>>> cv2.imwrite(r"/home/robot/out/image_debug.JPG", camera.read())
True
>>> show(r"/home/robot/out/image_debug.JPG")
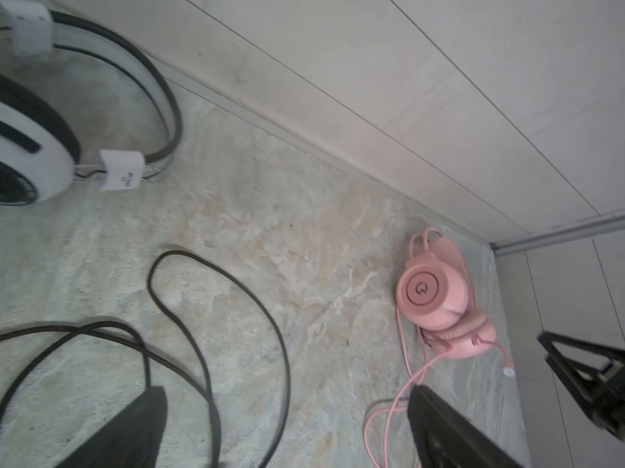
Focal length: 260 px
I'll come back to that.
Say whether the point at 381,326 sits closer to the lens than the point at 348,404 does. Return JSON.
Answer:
{"estimate": false}
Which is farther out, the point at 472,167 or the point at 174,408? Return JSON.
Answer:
{"estimate": "point at 472,167"}
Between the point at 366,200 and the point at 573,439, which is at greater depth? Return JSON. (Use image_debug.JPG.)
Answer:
{"estimate": "point at 573,439"}
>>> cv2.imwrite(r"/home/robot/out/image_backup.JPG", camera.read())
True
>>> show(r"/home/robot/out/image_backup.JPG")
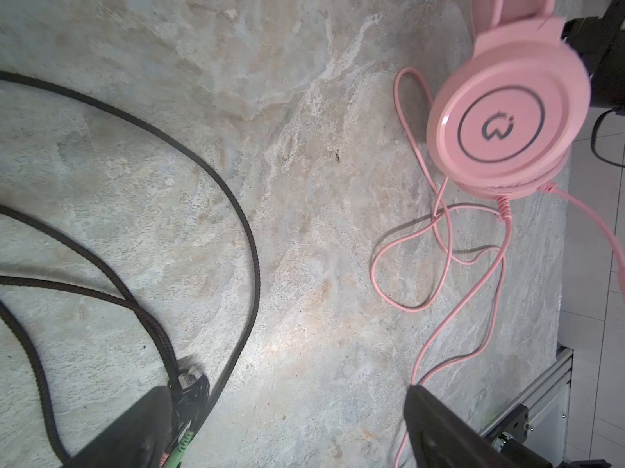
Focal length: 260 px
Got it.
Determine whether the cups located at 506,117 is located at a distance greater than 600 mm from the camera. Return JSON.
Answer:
{"estimate": false}
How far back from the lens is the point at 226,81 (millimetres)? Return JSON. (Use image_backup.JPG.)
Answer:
{"estimate_mm": 193}
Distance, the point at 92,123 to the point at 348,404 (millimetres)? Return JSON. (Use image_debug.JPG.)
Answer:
{"estimate_mm": 443}
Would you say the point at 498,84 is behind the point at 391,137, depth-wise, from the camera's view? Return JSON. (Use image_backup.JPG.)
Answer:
{"estimate": false}
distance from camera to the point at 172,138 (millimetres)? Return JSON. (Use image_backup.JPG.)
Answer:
{"estimate_mm": 170}
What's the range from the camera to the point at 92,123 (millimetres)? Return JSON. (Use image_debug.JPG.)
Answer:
{"estimate_mm": 265}
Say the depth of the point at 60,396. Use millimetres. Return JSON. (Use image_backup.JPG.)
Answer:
{"estimate_mm": 149}
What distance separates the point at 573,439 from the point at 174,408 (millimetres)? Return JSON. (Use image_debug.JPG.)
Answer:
{"estimate_mm": 813}
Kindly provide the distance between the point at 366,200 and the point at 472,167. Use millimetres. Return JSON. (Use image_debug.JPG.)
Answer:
{"estimate_mm": 212}
